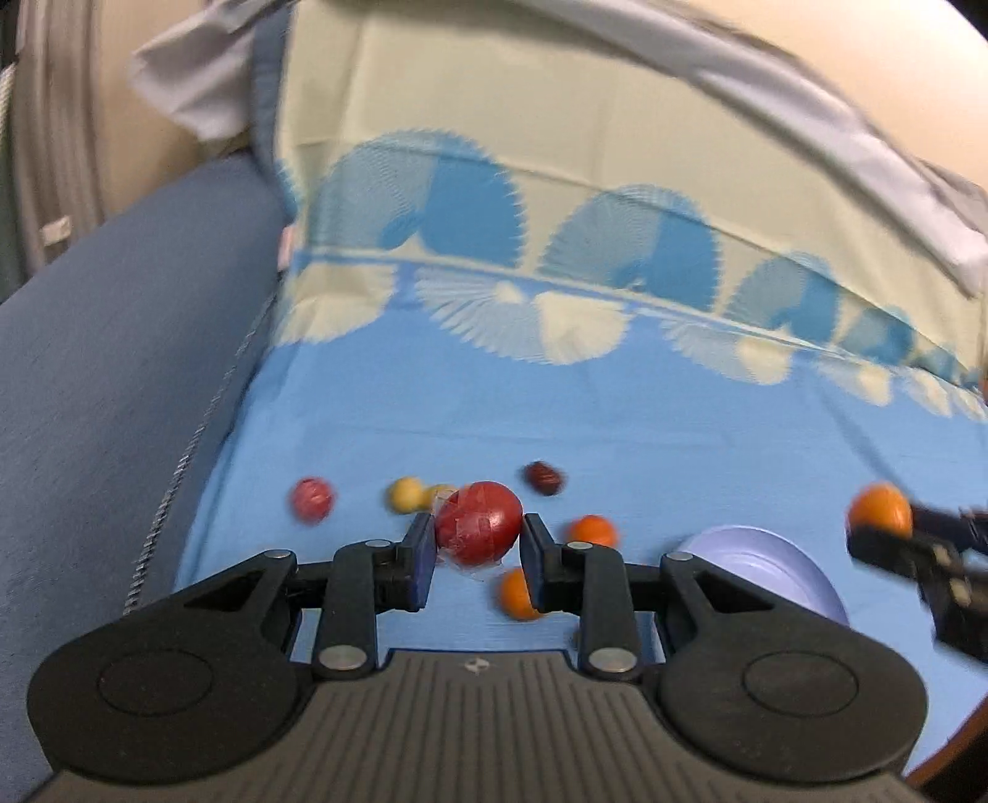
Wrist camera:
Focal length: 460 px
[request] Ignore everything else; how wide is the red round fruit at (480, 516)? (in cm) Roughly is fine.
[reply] 3 cm
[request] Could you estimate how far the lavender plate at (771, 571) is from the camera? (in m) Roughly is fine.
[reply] 0.33 m
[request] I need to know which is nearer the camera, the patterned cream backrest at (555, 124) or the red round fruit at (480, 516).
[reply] the red round fruit
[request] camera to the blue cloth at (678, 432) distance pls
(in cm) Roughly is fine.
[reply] 45 cm
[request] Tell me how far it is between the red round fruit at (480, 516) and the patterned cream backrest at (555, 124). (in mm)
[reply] 504 mm
